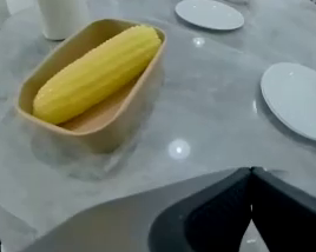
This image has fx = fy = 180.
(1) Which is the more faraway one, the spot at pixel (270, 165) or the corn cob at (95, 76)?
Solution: It's the corn cob at (95, 76).
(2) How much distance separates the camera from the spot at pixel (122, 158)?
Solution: Around 18.5 centimeters.
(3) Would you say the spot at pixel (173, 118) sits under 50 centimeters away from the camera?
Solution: Yes
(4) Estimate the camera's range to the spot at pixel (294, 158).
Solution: The depth is 15.8 centimeters.
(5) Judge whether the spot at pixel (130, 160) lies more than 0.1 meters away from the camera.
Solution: Yes
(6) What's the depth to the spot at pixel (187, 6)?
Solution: Close to 36.0 centimeters.
